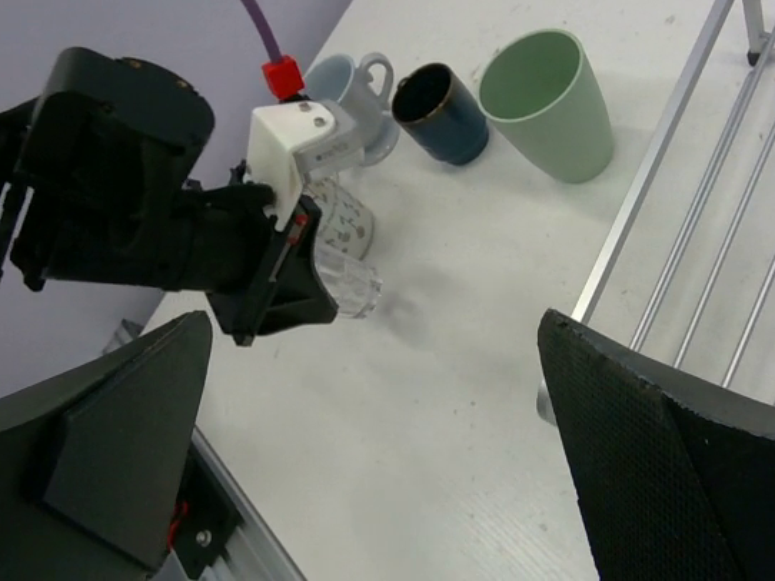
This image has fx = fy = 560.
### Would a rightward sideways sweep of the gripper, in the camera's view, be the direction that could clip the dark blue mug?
Yes

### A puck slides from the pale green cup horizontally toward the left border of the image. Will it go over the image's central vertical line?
Yes

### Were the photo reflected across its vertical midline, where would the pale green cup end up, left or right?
Left

